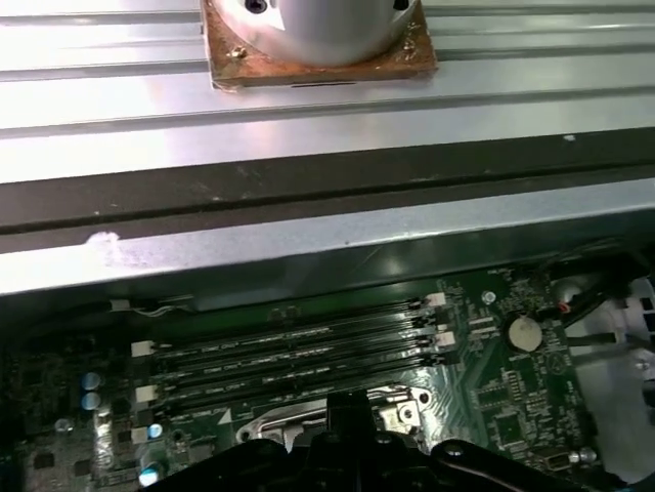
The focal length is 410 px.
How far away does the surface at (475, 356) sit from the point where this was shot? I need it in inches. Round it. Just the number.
9
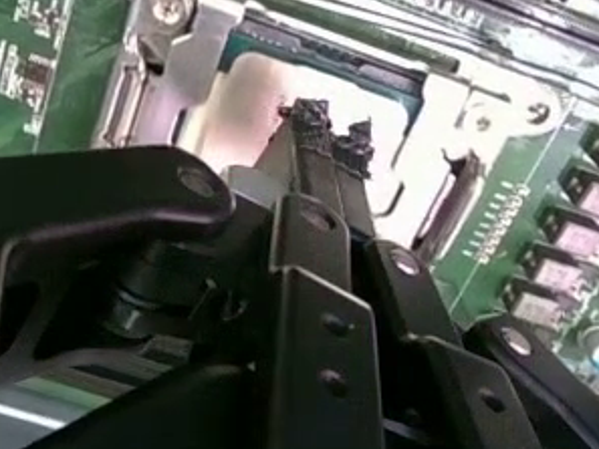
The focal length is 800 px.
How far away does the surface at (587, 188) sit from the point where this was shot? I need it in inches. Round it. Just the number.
7
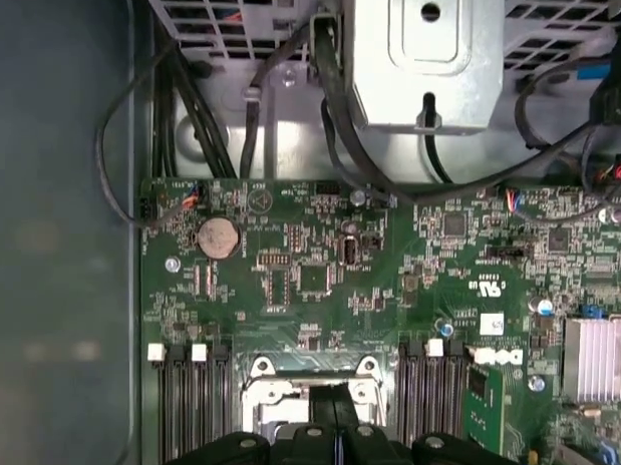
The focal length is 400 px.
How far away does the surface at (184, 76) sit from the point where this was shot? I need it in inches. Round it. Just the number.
8
